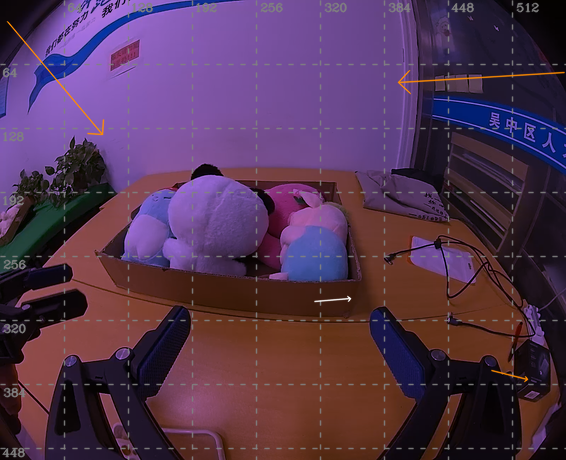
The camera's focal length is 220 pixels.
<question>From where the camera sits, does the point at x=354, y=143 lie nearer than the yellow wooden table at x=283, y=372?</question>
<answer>No</answer>
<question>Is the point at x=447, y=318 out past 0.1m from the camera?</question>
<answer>Yes</answer>
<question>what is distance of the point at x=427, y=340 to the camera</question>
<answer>Around 0.25m</answer>
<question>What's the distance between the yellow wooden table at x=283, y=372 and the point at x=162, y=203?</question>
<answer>Around 0.34m</answer>
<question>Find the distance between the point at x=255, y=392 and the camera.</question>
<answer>Around 0.22m</answer>
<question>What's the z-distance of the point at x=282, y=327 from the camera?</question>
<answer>Around 0.30m</answer>
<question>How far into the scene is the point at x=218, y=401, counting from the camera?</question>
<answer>Around 0.20m</answer>
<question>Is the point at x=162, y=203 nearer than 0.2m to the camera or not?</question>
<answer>No</answer>
